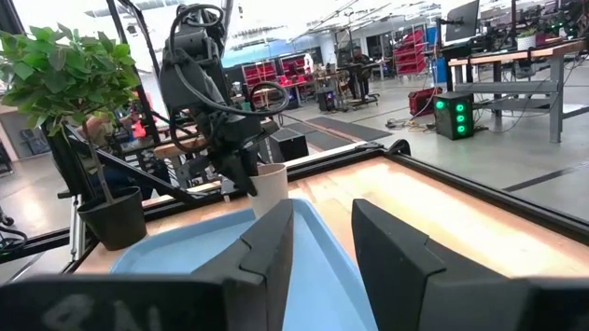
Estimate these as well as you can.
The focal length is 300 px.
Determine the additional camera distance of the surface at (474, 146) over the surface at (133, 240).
249.3 cm
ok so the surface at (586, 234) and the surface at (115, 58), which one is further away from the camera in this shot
The surface at (115, 58)
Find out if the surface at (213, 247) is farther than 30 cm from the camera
Yep
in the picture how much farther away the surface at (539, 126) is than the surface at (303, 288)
292.1 cm
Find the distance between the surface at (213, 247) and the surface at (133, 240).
22.3 cm
